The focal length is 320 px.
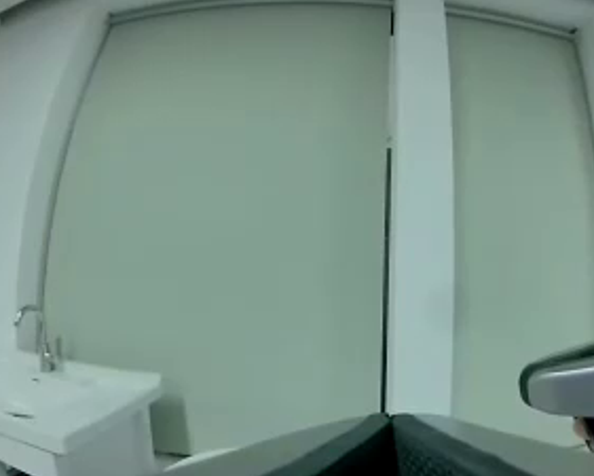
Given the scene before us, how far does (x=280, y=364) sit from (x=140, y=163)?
1.033 meters

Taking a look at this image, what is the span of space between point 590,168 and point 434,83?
0.846 meters

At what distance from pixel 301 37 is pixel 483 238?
121.3cm

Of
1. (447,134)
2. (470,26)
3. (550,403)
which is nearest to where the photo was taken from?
(550,403)

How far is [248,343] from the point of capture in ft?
3.904

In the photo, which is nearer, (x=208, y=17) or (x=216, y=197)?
(x=216, y=197)

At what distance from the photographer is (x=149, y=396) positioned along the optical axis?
1.008m

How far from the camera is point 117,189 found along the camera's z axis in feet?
4.572

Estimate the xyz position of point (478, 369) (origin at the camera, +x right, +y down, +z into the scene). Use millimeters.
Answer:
(671, 503, 1009)

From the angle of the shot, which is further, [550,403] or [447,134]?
[447,134]

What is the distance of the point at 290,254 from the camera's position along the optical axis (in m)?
1.217

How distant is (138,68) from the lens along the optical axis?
1.499m

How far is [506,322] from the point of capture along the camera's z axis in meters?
1.020

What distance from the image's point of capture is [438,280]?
977 millimetres

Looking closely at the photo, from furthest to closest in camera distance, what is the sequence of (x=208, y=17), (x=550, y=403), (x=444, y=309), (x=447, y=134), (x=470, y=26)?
1. (x=208, y=17)
2. (x=470, y=26)
3. (x=447, y=134)
4. (x=444, y=309)
5. (x=550, y=403)

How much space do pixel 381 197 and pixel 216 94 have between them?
33.78 inches

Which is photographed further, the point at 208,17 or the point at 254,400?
the point at 208,17

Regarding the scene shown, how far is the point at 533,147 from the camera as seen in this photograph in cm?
111.4

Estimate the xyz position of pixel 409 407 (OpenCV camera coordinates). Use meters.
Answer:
(0.349, 0.564, 0.919)

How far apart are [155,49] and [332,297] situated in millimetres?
1486

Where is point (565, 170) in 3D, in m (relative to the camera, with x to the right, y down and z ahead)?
(1.155, -0.330, 1.072)

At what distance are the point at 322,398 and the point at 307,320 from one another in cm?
30.3

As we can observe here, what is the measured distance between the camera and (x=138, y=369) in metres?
1.249
